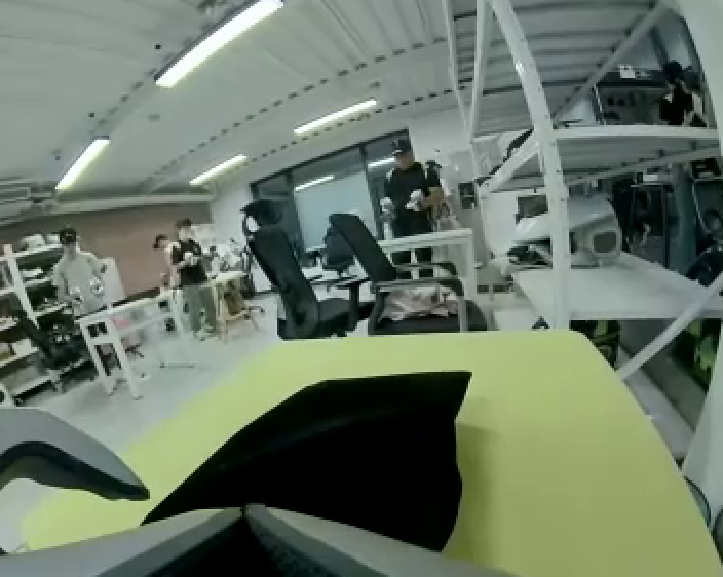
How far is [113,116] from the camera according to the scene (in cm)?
253.7

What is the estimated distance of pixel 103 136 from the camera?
7.782ft

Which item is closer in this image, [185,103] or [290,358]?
[290,358]

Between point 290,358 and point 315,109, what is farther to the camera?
point 315,109

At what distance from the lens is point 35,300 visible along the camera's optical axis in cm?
256.5

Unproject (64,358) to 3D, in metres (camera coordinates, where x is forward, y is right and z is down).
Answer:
(2.466, -3.379, 0.680)

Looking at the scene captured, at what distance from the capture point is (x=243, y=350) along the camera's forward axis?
2856mm

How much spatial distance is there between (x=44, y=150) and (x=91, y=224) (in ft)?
5.17

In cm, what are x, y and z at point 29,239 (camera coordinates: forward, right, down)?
(252.6, -398.4, -90.1)

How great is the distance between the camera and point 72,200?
332.6 centimetres

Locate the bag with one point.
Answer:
(348, 434)

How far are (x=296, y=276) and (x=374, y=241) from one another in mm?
453

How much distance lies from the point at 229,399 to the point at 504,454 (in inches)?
15.52

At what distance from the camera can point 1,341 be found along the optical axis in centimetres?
204.2

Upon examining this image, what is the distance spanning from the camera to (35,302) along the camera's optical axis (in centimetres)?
255.2

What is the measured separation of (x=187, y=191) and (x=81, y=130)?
8.648 feet

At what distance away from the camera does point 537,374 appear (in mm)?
414

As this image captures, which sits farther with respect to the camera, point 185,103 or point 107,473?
point 185,103
